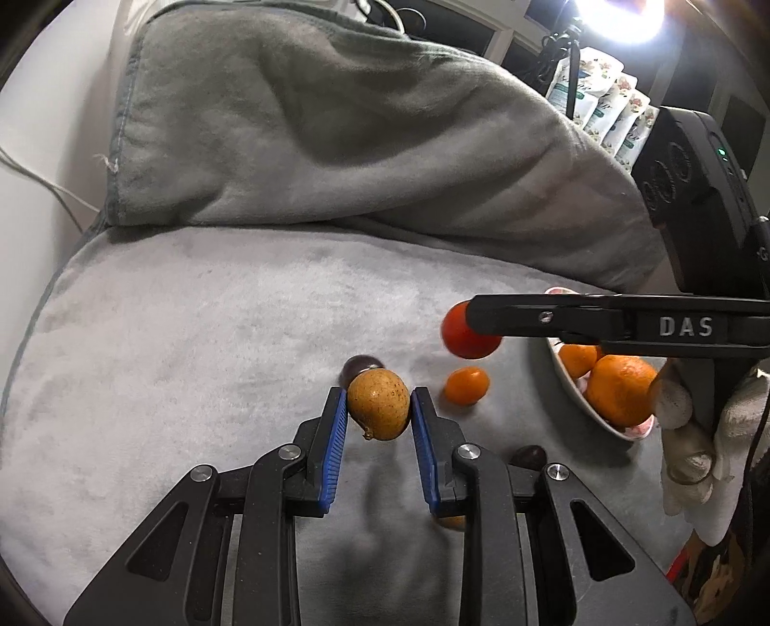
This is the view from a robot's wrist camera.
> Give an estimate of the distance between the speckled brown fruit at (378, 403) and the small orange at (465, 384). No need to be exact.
about 8 centimetres
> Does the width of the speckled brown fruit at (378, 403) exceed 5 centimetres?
no
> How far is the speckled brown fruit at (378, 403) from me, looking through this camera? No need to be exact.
about 11 centimetres
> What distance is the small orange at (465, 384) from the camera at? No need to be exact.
about 17 centimetres
